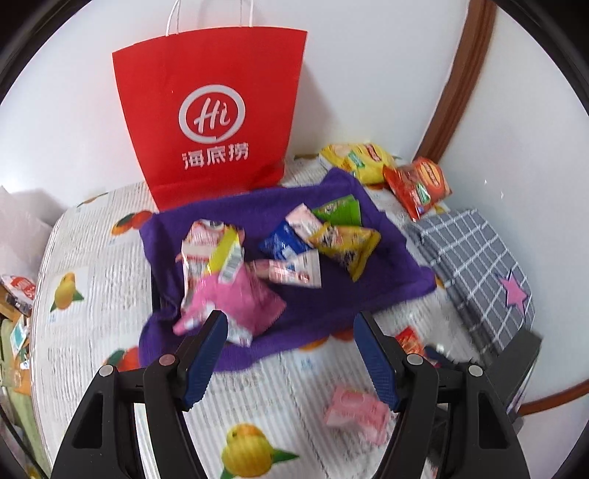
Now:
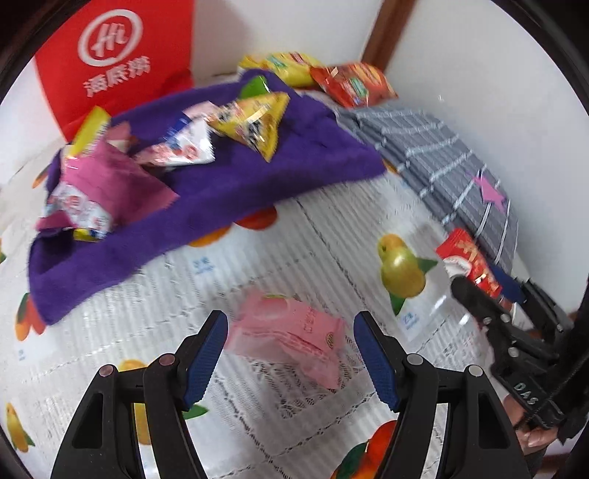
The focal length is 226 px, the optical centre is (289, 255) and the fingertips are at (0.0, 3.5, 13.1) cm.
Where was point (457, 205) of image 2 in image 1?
[483, 318]
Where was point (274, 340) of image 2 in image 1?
[354, 419]
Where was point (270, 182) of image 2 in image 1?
[357, 306]
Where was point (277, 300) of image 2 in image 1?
[355, 393]
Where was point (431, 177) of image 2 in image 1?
[468, 295]
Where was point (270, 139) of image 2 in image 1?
[359, 265]
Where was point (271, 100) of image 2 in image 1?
[366, 236]
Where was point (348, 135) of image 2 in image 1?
[414, 262]
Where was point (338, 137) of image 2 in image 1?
[407, 263]
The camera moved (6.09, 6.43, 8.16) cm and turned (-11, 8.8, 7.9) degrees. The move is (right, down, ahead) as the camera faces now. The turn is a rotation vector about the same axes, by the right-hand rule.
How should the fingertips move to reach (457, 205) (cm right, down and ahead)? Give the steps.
Match in image 1: (483, 318)
Lens distortion: too large to triangulate
Estimated depth ~ 20.6 cm
Right of the camera ~ 19.6 cm
Down from the camera ~ -5.9 cm
Offset = (right, down, depth) - fingertips = (19.6, -5.9, 20.6) - (0.0, 3.5, 13.1) = (19.6, -9.4, 7.5) cm
If I closed now, would that point be between the fingertips? no
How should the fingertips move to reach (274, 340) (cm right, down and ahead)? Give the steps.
Match in image 1: (354, 419)
Lens distortion: too large to triangulate
Estimated depth ~ 12.3 cm
Right of the camera ~ -0.9 cm
Down from the camera ~ 4.8 cm
Offset = (right, down, depth) - fingertips = (-0.9, 4.8, 12.3) - (0.0, 3.5, 13.1) = (-0.9, 1.3, -0.8) cm
If I closed now, would that point be between the fingertips? maybe
